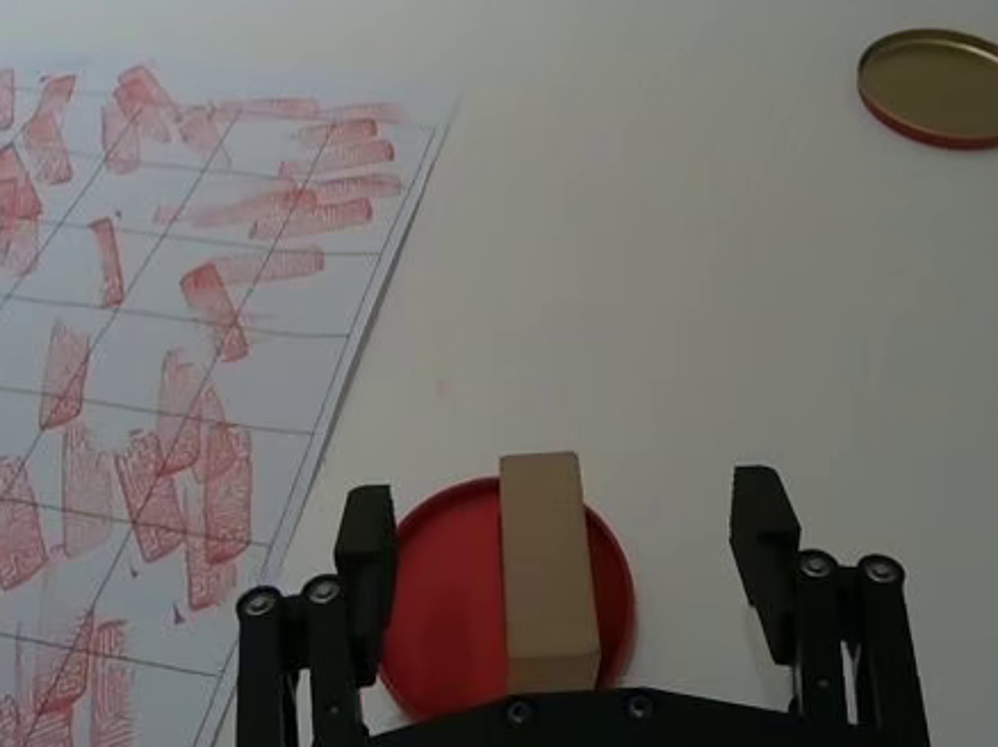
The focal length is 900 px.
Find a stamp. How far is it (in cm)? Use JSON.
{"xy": [543, 570], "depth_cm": 18.9}
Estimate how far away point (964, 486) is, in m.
0.238
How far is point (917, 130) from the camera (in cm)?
31.7
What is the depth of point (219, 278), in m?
0.289
